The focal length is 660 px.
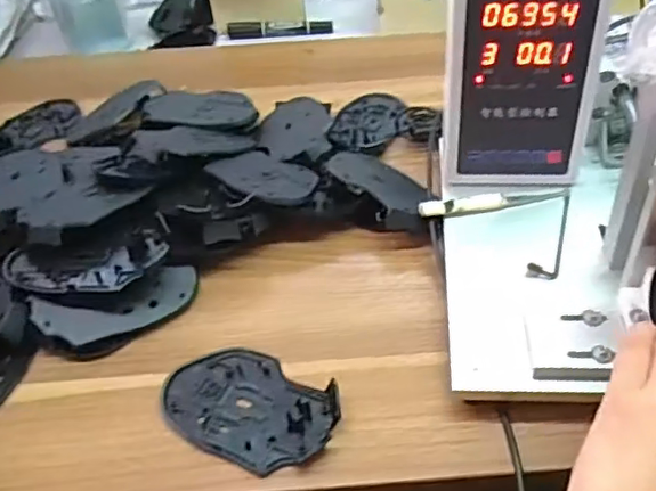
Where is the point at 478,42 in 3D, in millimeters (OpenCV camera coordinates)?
(106, -142, 461)

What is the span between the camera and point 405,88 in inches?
28.93

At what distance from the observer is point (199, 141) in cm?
60.4

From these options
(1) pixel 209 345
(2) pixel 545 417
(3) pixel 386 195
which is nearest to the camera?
(2) pixel 545 417

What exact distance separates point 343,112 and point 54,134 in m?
0.293

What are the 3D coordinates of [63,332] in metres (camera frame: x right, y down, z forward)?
(-0.182, 0.060, 0.467)

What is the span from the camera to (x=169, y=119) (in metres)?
0.654

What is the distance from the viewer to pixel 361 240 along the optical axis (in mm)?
540

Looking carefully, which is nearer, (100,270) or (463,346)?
(463,346)

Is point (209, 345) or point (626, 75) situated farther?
point (209, 345)

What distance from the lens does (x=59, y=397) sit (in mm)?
447

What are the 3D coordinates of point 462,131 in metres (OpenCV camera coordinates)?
(0.104, -0.088, 0.507)

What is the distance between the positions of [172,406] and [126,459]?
0.042 m

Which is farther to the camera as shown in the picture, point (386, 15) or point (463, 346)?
point (386, 15)

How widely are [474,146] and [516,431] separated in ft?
0.739

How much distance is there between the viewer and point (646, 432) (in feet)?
0.916

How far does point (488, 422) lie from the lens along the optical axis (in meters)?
0.401

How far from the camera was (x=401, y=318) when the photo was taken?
1.552 feet

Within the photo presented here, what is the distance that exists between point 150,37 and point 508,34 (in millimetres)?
591

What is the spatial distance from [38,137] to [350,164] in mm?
337

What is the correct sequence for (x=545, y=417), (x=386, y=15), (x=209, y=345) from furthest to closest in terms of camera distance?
(x=386, y=15), (x=209, y=345), (x=545, y=417)

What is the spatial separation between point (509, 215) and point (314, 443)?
23.0cm

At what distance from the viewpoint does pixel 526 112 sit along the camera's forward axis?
49.1 cm
